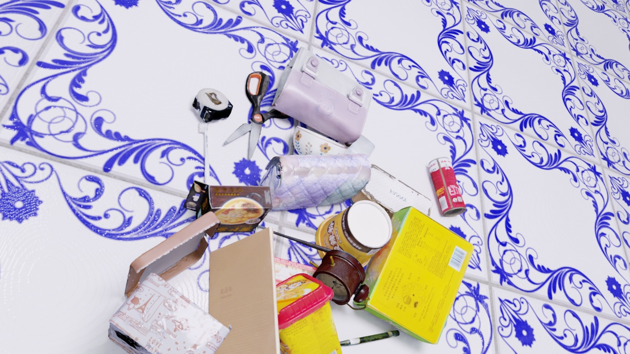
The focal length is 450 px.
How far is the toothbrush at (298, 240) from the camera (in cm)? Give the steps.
Edge pixels: (257, 226), (329, 251)
Physical size across the line of sight ≈ 13.8 cm
Apparent size = √((329 − 257)² + (251 − 226)²) = 76 px
Depth = focal length × physical size / apparent size = 450 × 13.8 / 76 = 81.7 cm
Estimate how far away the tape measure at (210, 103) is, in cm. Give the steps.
Edge pixels: (192, 105), (232, 105)
Physical size across the line of sight ≈ 8.0 cm
Apparent size = 232 − 192 = 40 px
Depth = focal length × physical size / apparent size = 450 × 8.0 / 40 = 90.0 cm
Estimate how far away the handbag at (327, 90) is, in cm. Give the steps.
Edge pixels: (281, 74), (366, 119)
Physical size across the line of sight ≈ 20.6 cm
Apparent size = √((366 − 281)² + (119 − 74)²) = 96 px
Depth = focal length × physical size / apparent size = 450 × 20.6 / 96 = 96.6 cm
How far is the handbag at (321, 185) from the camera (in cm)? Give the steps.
Edge pixels: (259, 183), (370, 176)
Physical size across the line of sight ≈ 21.1 cm
Apparent size = √((370 − 259)² + (183 − 176)²) = 111 px
Depth = focal length × physical size / apparent size = 450 × 21.1 / 111 = 85.5 cm
